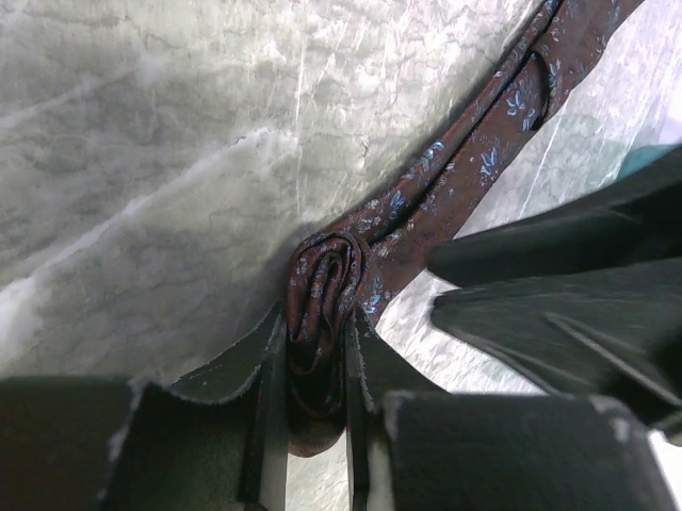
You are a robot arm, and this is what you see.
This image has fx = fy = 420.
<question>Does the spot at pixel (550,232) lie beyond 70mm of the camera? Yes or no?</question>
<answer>Yes.</answer>
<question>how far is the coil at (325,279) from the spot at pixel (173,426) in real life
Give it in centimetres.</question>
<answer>10.0</answer>
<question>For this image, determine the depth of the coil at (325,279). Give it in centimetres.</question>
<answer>14.0</answer>
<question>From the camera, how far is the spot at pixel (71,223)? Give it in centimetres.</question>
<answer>9.7</answer>
